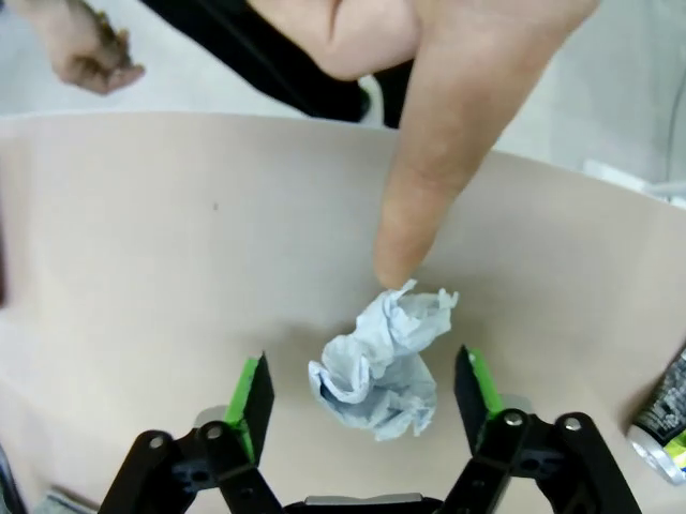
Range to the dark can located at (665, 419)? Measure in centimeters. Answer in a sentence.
I'd estimate 14.0 centimeters.
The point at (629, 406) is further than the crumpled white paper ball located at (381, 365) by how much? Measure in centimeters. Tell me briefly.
Just about 2.7 centimeters.
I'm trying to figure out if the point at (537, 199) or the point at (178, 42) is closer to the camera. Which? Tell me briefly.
Should be the point at (537, 199).
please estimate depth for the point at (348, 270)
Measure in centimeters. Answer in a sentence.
I'd say 17.8 centimeters.
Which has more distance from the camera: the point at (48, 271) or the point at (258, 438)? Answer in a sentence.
It would be the point at (48, 271).
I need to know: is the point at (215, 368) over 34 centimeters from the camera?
Nope.
